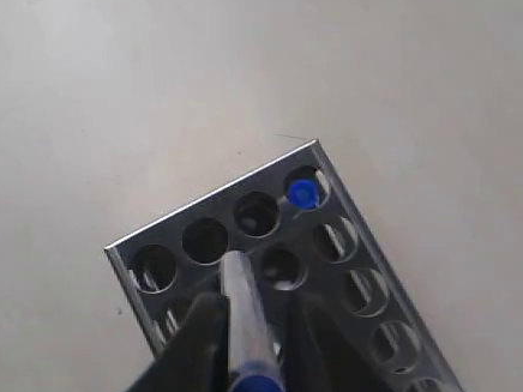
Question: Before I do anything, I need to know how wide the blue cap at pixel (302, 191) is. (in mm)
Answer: around 14 millimetres

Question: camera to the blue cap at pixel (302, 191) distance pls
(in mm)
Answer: around 268 millimetres

